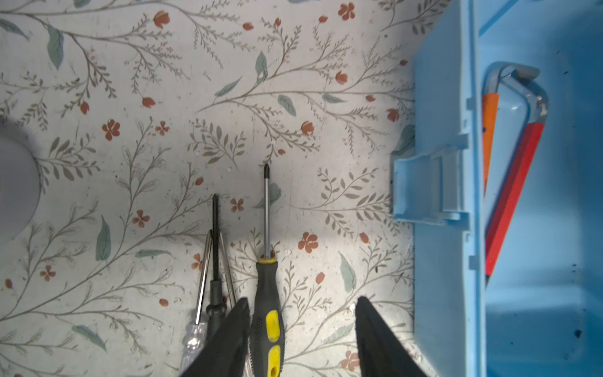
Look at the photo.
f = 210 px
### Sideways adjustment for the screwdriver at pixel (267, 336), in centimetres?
2.4 to the left

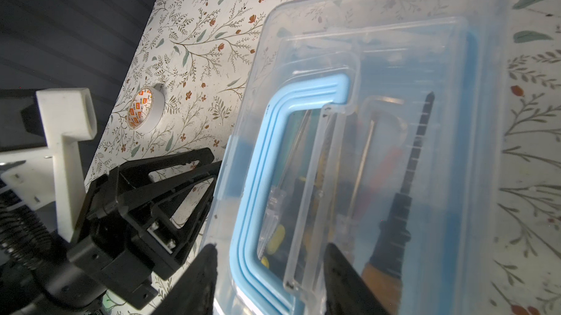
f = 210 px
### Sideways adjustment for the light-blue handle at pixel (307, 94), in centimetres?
2.4 to the right

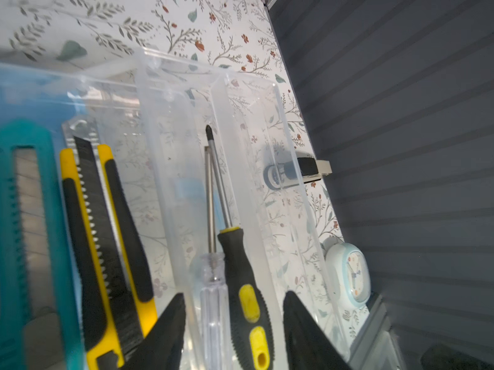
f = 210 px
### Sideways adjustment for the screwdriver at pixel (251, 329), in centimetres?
1.1 to the right

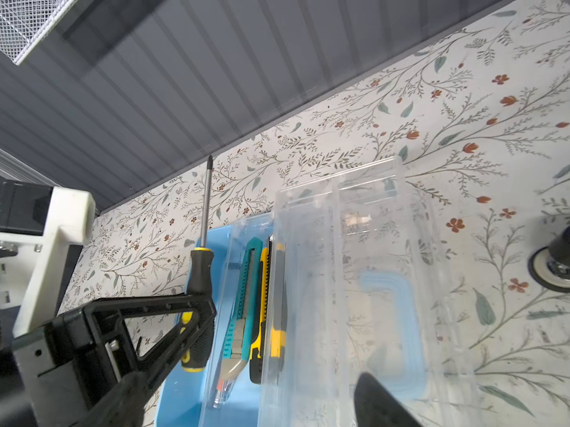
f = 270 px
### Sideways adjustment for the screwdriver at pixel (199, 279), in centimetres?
3.5 to the left

